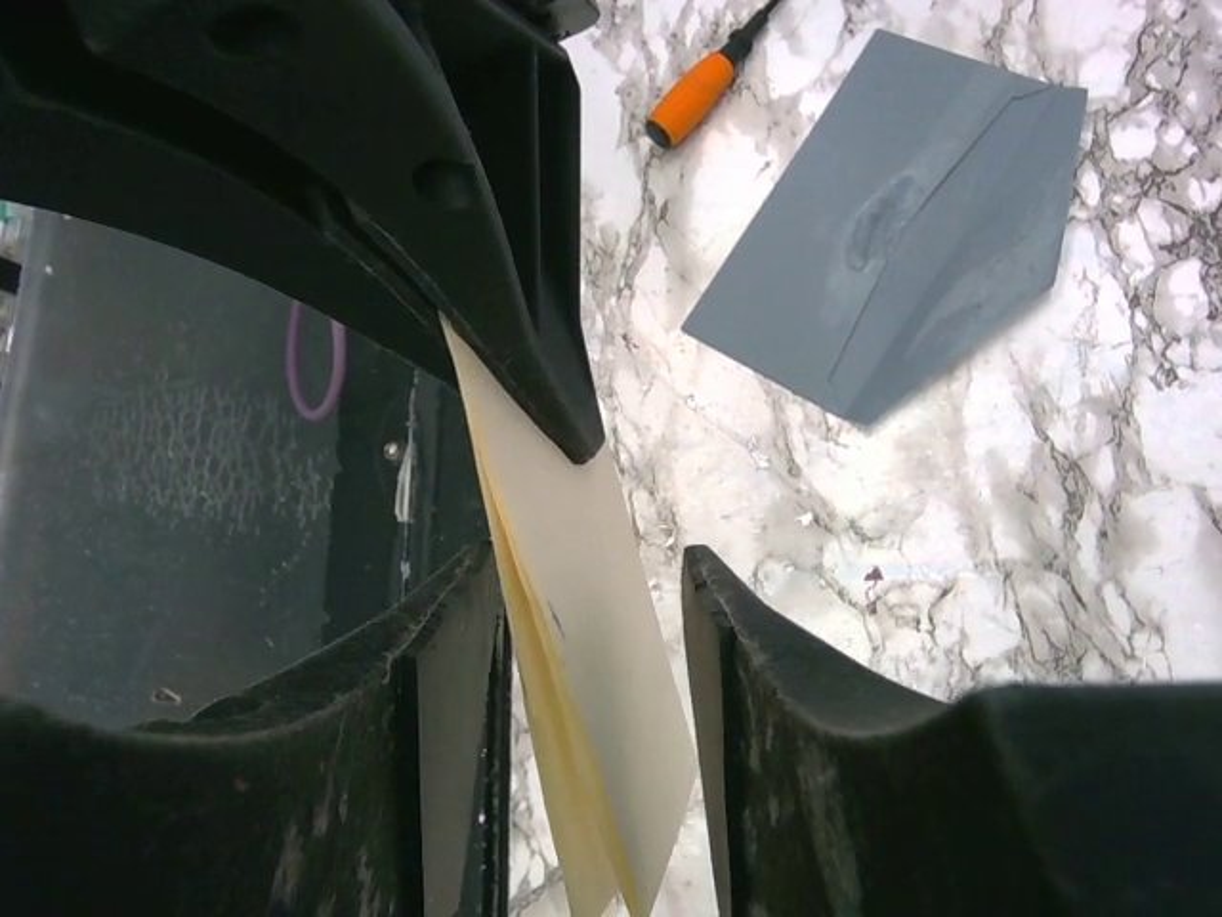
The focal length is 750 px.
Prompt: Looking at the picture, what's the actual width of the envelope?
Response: around 16.5 cm

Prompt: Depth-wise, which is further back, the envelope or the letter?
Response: the envelope

